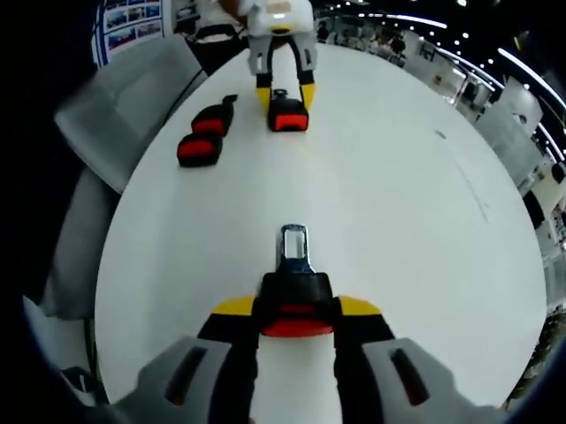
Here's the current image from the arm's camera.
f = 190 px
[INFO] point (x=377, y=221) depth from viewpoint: 0.180 meters
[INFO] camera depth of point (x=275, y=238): 0.165 meters
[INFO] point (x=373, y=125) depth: 0.282 meters
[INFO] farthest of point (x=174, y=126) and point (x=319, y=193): point (x=174, y=126)
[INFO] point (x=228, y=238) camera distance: 0.162 meters
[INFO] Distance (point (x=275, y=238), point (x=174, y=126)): 0.271 meters
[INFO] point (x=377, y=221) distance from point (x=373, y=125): 0.204 meters
